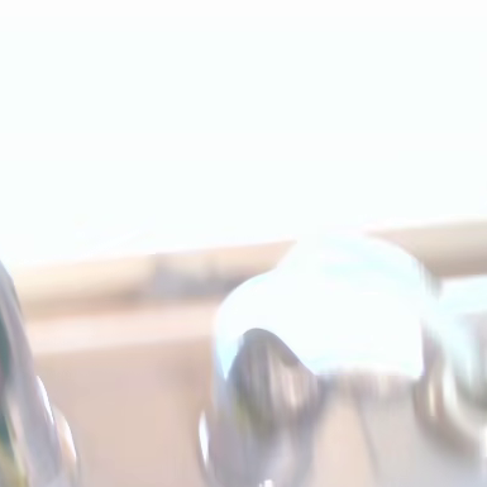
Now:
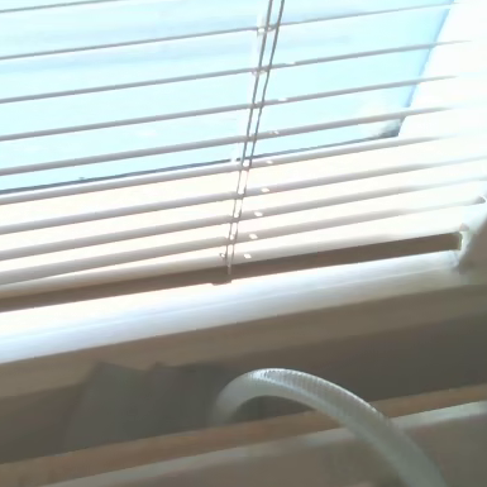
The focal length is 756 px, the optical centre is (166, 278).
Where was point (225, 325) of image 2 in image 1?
[278, 240]
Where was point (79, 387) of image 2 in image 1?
[141, 287]
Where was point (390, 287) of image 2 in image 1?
[432, 219]
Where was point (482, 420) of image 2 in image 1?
out of view
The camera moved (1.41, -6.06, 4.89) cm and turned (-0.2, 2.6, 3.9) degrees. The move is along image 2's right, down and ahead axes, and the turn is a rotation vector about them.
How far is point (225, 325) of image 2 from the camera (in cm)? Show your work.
Same point in image 1: (278, 240)
Lens distortion: small
Without the rotation = (278, 240) rotated by (0.2, -2.6, -3.9) degrees = (240, 231)
Parallax in y = 231 − 325 = -94 px
Pixels from centre = 231 − 278 = -47 px
Depth = (focal length × move down − pixels from centre × move ahead) / parallax = (756 × (-6.06) − (-47) × 4.89) / (-94) = (-4581.36 − (-229.83)) / (-94) = -4351.53 / (-94) = 46.3 cm
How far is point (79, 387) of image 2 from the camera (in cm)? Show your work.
Same point in image 1: (141, 287)
Lens distortion: small
Without the rotation = (141, 287) rotated by (0.2, -2.6, -3.9) degrees = (107, 287)
Parallax in y = 287 − 387 = -100 px
Pixels from centre = 287 − 278 = 9 px
Depth = (focal length × move down − pixels from centre × move ahead) / parallax = (756 × (-6.06) − 9 × 4.89) / (-100) = (-4581.36 − 44.01) / (-100) = -4625.37 / (-100) = 46.3 cm
